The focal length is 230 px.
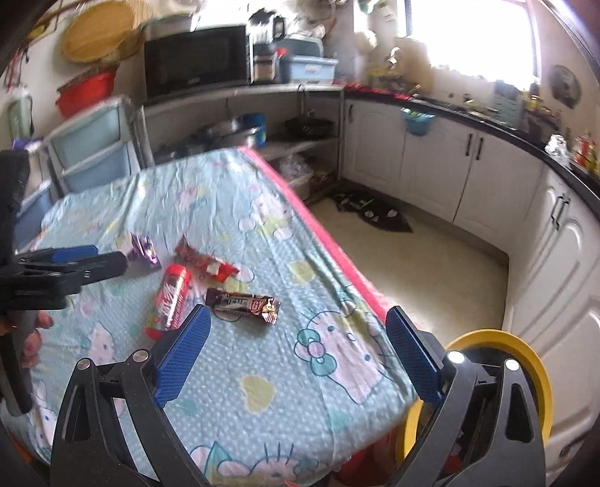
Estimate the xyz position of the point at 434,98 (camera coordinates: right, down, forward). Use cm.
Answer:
(102.7, -111.4, 123.9)

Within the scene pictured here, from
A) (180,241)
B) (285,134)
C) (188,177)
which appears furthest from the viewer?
(285,134)

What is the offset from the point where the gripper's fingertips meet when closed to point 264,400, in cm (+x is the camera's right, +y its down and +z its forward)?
(-3.0, 9.3, 3.1)

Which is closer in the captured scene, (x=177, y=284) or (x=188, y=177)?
(x=177, y=284)

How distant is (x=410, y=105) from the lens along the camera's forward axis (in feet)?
3.239

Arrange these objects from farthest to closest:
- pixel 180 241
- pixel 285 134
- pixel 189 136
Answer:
pixel 285 134, pixel 189 136, pixel 180 241

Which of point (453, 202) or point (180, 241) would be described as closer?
point (180, 241)

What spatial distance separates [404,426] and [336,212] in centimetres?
133.8

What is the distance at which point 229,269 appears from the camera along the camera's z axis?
0.267m

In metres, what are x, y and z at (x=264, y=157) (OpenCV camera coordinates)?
(-0.169, -0.438, 1.079)

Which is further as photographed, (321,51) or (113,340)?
(321,51)

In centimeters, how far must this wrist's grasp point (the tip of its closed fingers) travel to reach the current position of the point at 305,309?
11.0

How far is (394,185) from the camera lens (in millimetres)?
1349

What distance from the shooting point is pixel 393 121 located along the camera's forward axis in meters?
1.119

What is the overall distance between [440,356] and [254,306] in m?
0.188

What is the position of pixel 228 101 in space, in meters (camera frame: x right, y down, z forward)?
(-0.417, -0.863, 1.131)

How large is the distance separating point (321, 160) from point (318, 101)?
0.442 meters

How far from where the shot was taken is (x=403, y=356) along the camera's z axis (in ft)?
0.279

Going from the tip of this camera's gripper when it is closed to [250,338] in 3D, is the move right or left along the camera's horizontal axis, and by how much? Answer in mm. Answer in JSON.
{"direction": "left", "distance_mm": 48}

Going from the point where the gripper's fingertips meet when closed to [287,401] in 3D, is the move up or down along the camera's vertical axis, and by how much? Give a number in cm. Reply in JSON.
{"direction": "down", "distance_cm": 9.3}

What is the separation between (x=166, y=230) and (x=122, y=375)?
0.348 m

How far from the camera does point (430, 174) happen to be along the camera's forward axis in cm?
112.5

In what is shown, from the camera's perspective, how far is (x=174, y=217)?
0.373 metres

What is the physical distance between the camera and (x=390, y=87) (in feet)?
4.317

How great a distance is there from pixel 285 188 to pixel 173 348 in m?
0.404

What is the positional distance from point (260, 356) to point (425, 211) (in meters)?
1.400

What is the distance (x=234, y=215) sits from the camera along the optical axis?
36.1 centimetres
